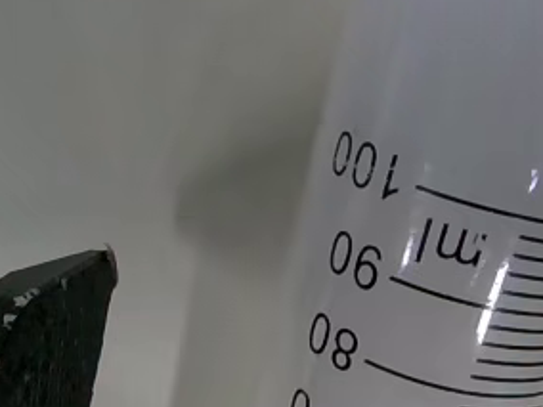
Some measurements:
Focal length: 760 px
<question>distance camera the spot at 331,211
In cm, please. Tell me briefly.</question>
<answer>In camera coordinates, the spot at 331,211 has a depth of 8.7 centimetres.</answer>
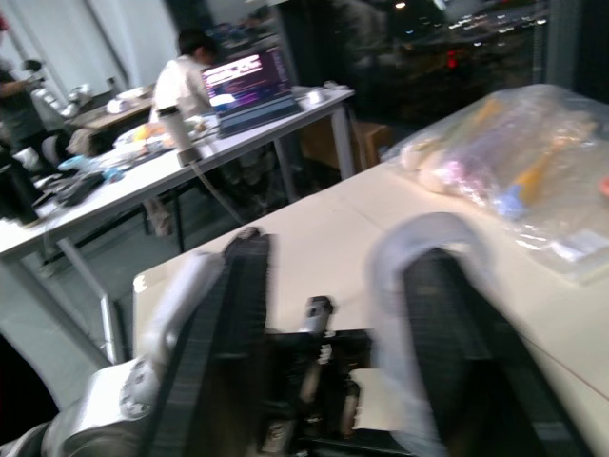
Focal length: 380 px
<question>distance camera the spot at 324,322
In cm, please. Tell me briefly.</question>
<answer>In camera coordinates, the spot at 324,322 has a depth of 18.3 centimetres.</answer>
